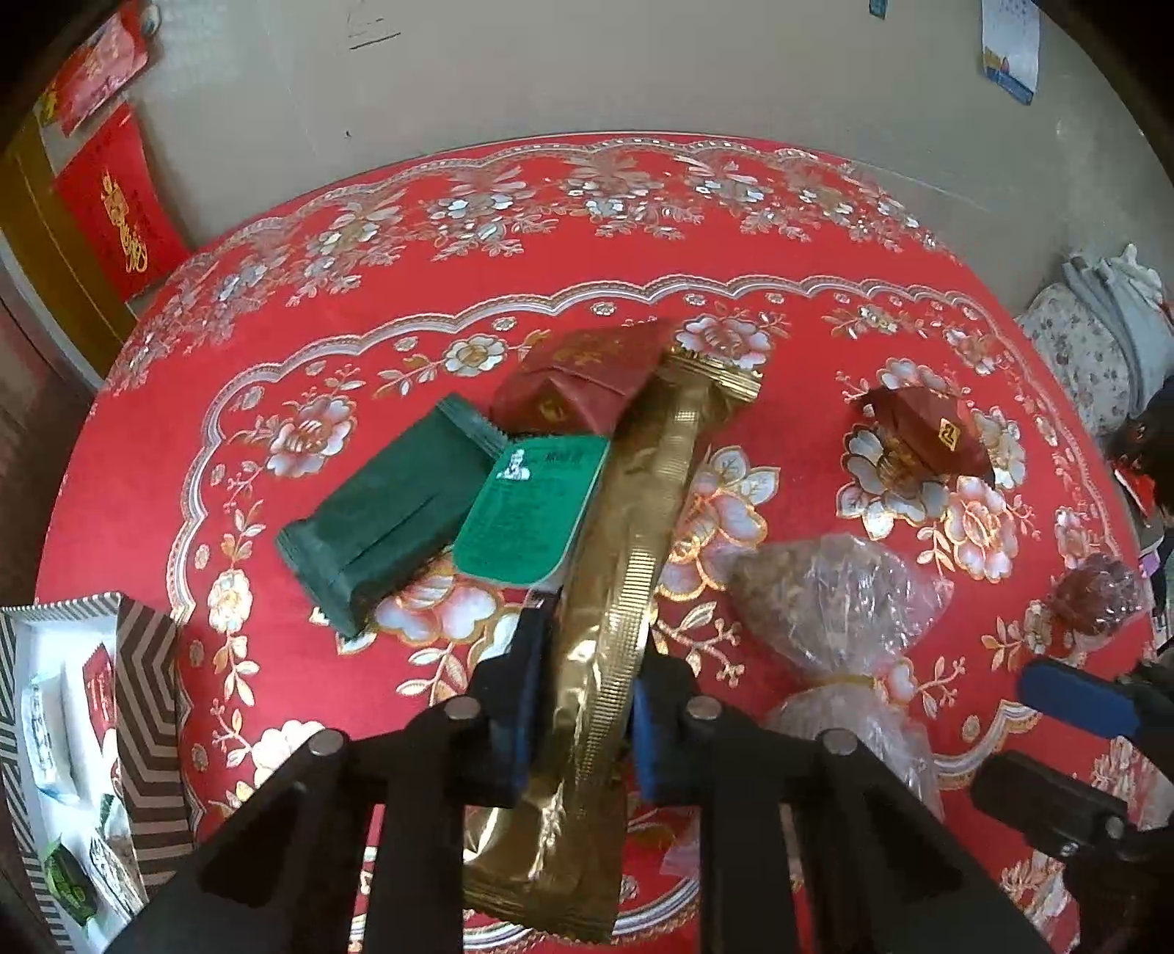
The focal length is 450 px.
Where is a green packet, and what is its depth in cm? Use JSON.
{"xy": [515, 538], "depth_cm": 12.9}
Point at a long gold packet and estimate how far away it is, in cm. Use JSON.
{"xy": [540, 859], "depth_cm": 7.8}
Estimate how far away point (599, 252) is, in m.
0.24
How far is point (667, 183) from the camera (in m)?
0.29
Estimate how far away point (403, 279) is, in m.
0.23
